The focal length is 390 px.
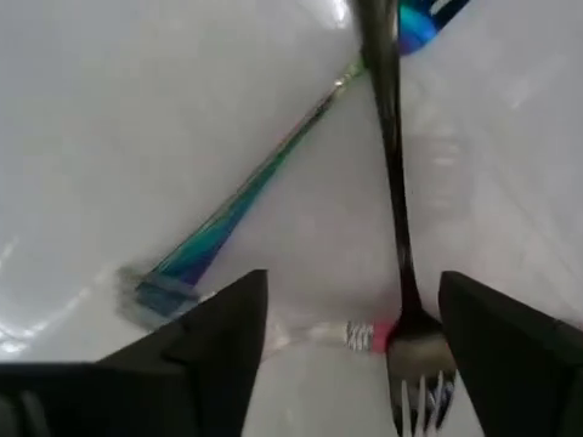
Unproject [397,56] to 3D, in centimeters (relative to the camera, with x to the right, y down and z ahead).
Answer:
(3.3, -5.0, 11.9)

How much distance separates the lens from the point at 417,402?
14.9 cm

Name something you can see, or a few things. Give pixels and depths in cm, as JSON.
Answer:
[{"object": "dark fork", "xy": [397, 208], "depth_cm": 13.4}]

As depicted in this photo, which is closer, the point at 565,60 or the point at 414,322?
the point at 565,60

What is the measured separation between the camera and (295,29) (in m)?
0.122

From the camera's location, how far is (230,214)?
0.463 ft

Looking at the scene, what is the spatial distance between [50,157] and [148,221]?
3.9 cm

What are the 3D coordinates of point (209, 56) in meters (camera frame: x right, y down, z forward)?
(-0.026, -0.051, 0.126)

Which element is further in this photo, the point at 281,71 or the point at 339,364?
the point at 339,364

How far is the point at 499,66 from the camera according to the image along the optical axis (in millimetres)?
120

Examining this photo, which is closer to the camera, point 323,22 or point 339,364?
point 323,22

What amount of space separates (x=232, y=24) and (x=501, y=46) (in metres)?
0.084

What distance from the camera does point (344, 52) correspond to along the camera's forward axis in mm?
123

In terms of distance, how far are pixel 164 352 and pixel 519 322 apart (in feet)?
0.207

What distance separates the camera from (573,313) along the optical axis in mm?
145

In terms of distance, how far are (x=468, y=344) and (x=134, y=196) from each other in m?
0.116

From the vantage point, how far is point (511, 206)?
133 mm

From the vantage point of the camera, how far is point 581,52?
0.117 m
